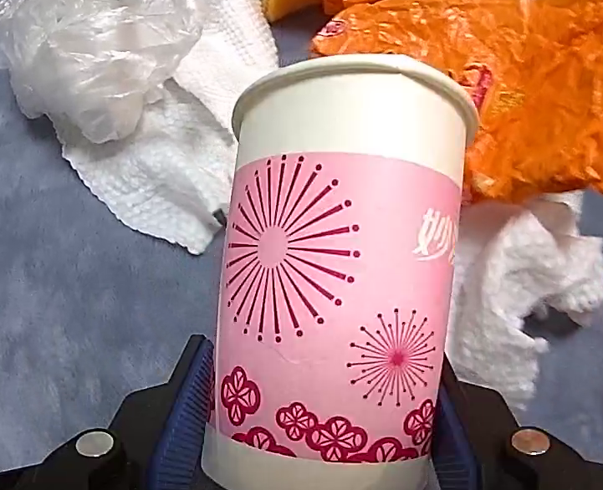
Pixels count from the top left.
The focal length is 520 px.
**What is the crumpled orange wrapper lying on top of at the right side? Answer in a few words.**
A crumpled white tissue or cloth

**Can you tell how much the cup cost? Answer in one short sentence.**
No, I can't tell the cup's price from this photo.

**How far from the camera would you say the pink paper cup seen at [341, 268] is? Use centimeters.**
about 9.1cm

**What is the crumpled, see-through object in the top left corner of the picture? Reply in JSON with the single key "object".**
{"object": "clear plastic bag"}

